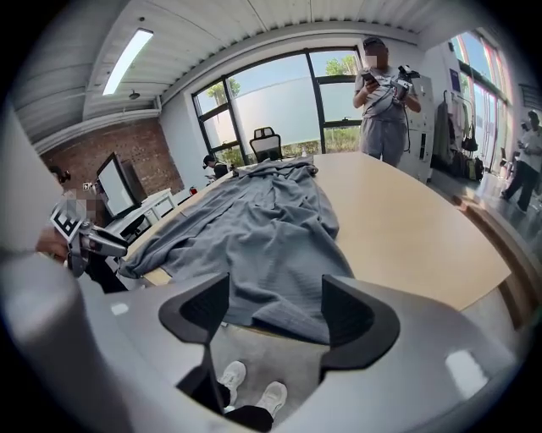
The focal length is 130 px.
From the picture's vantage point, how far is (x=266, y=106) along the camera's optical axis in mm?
1995

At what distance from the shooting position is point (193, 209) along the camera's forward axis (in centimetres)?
41.7

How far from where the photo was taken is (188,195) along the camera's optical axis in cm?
323.3

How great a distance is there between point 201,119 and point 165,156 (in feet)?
4.409

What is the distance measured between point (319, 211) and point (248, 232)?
0.142 meters

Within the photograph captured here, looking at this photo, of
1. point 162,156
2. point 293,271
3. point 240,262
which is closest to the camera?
point 293,271

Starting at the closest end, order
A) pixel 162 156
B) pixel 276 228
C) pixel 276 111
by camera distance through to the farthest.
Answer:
pixel 276 228
pixel 276 111
pixel 162 156

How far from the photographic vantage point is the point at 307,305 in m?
0.124

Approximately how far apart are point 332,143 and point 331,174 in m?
2.205

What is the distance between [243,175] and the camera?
592mm

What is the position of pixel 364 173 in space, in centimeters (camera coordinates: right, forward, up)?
(32.1, 39.9, 14.6)

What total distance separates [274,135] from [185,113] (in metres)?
2.136

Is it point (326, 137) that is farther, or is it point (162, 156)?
point (162, 156)

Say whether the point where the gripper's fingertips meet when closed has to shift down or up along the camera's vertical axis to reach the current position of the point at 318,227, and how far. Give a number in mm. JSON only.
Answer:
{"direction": "up", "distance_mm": 33}

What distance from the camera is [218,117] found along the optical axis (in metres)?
2.228

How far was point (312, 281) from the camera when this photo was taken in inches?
5.51

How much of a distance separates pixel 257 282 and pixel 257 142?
6.967 ft

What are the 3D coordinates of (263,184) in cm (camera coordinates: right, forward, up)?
(-4.5, 47.6, 11.1)

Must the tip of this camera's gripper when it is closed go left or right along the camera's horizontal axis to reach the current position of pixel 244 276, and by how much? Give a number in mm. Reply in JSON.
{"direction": "left", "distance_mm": 36}

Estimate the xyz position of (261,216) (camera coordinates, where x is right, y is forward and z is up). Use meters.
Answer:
(-0.032, 0.285, -0.005)

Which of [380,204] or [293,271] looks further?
[380,204]

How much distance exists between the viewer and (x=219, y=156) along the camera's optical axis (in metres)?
2.767

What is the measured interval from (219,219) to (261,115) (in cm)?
262.0

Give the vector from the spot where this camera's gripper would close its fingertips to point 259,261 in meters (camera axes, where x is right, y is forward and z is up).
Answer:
(-0.017, 0.073, -0.017)

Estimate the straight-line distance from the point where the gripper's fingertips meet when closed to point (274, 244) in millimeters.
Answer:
85

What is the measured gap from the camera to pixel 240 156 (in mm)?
2664

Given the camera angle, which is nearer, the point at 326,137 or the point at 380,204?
the point at 380,204
